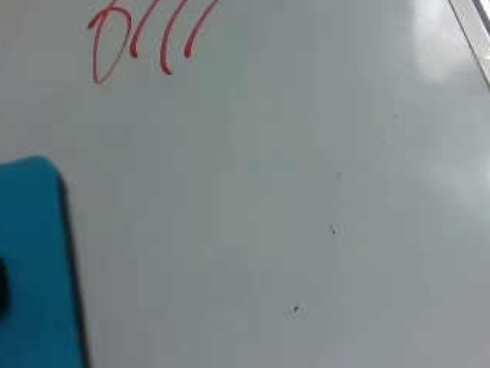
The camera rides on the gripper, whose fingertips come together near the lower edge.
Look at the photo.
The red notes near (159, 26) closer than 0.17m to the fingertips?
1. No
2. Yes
1
